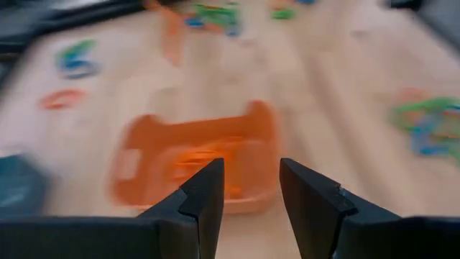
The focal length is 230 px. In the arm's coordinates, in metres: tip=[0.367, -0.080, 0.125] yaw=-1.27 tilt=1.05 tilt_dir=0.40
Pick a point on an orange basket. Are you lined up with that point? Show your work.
Orange basket: pixel (165, 151)
Where the gripper would land if lowered straight down: (269, 243)
Error right in the picture: about -0.110 m
Error up in the picture: about 0.102 m
Picture right, in the arm's axes = (cos(yaw), sin(yaw)) = (cos(-1.27), sin(-1.27)) = (0.296, -0.955)
Picture up, in the arm's axes = (-sin(yaw), cos(yaw)) = (0.955, 0.296)
Move = error right * picture right + error up * picture up = -0.110 * (0.296, -0.955) + 0.102 * (0.955, 0.296) = (0.065, 0.135) m
Target = tip + move = (0.367, -0.080) + (0.065, 0.135) = (0.432, 0.055) m
Distance to move = sqrt(0.065^2 + 0.135^2) = 0.150 m
Lined up (within 0.02 m)? 0.150 >= 0.02, so no
